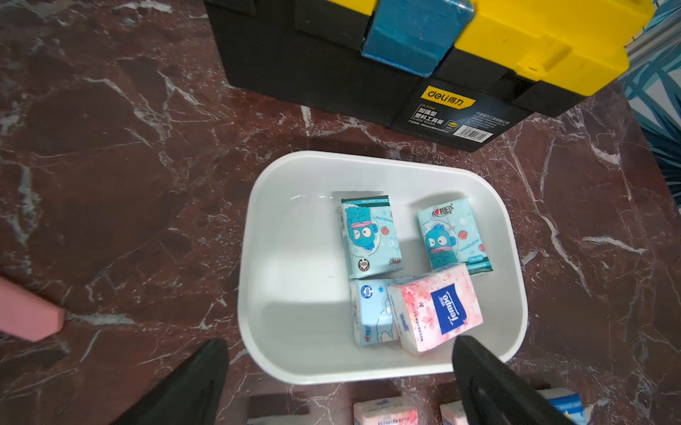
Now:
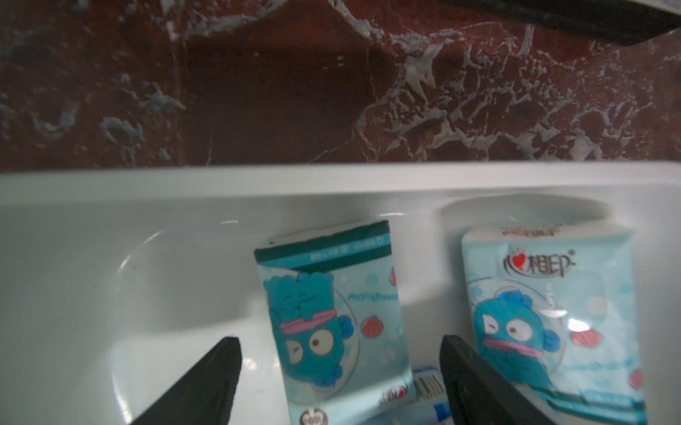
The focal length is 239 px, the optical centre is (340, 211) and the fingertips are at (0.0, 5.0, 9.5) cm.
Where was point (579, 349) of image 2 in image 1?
[462, 240]
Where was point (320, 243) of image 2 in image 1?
[365, 198]
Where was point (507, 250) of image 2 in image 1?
[432, 209]
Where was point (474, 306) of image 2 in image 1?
[424, 236]
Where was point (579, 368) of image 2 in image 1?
[464, 248]
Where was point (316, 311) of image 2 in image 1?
[364, 220]
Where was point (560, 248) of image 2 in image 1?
[448, 203]
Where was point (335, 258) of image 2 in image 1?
[370, 203]
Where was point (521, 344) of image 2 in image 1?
[444, 246]
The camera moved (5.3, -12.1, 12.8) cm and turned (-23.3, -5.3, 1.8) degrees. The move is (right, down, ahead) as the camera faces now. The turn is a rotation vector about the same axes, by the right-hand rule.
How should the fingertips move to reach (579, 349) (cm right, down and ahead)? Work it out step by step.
Same point in image 1: (462, 240)
Lens distortion: small
Corrected for the turn = (462, 240) rotated by (23.3, 5.3, -1.8) degrees = (496, 135)
Parallax in y = 135 - 349 = -214 px
Pixels from centre = 135 - 211 = -76 px
Depth = (focal length · move down - pixels from centre · move ahead) / parallax = (239 · (-12.1) - (-76) · 12.8) / (-214) = (-2891.9 - (-972.8)) / (-214) = -1919.1 / (-214) = 9.0 cm
Right of the camera ≈ 9.0 cm
Down from the camera ≈ 4.9 cm
From the fingertips = (right, down, depth) - fingertips = (9.0, 4.9, 9.0) - (0.0, 5.0, 9.5) = (9.0, -0.1, -0.5) cm
Between the fingers? no
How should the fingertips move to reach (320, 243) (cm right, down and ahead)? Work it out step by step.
Same point in image 1: (365, 198)
Lens distortion: small
Corrected for the turn = (365, 198) rotated by (23.3, 5.3, -1.8) degrees = (390, 90)
Parallax in y = 90 - 243 = -153 px
Pixels from centre = 90 - 211 = -121 px
Depth = (focal length · move down - pixels from centre · move ahead) / parallax = (239 · (-12.1) - (-121) · 12.8) / (-153) = (-2891.9 - (-1548.8)) / (-153) = -1343.1 / (-153) = 8.8 cm
Right of the camera = (x - centre x) · depth / focal length = (320 - 340) · 8.8 / 239 = -0.7 cm
Down from the camera = (y - centre y) · depth / focal length = (243 - 211) · 8.8 / 239 = 1.2 cm
From the fingertips = (right, down, depth) - fingertips = (-0.7, 1.2, 8.8) - (0.0, 5.0, 9.5) = (-0.7, -3.8, -0.7) cm
Between the fingers? no
